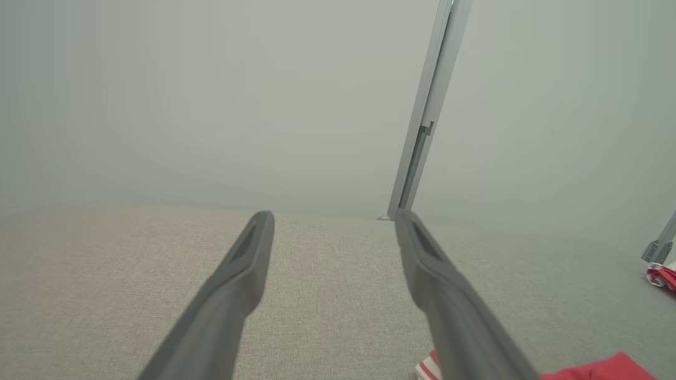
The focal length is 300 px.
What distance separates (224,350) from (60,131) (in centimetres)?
80.9

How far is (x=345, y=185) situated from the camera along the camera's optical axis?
0.77 metres

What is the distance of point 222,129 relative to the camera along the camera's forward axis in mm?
677

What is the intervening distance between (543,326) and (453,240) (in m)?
0.17

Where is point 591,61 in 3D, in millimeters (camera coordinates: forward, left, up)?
(734, -629, 321)

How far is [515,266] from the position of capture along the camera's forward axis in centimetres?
41.0

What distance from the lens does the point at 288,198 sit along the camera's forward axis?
2.505ft

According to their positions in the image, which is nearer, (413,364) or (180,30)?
(413,364)

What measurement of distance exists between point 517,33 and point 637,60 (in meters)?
0.36

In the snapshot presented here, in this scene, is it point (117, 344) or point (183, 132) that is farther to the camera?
point (183, 132)

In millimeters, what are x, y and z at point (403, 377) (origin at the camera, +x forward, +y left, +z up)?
(229, -51, -146)

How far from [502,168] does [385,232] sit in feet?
1.78

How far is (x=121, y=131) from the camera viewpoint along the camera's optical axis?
0.65m

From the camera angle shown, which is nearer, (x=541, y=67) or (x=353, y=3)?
(x=353, y=3)

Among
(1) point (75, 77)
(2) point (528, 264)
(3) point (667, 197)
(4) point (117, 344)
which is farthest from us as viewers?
(3) point (667, 197)

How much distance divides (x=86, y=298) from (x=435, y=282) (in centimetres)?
31.4

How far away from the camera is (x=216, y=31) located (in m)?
0.60

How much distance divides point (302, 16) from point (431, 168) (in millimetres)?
471

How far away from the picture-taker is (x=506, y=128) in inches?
30.69

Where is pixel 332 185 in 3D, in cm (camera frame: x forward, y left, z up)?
(76.8, 1.4, 1.0)

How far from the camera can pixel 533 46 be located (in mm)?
707

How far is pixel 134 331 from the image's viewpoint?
23.2 centimetres

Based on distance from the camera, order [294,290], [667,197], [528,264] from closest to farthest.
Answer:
[294,290] < [528,264] < [667,197]
